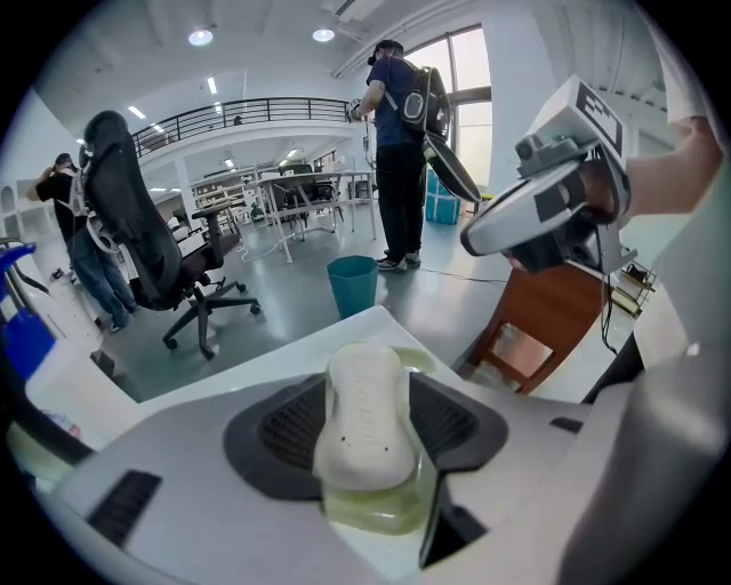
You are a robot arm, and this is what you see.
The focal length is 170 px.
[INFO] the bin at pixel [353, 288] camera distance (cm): 66.0
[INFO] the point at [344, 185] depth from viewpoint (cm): 526.0
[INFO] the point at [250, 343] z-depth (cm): 72.6
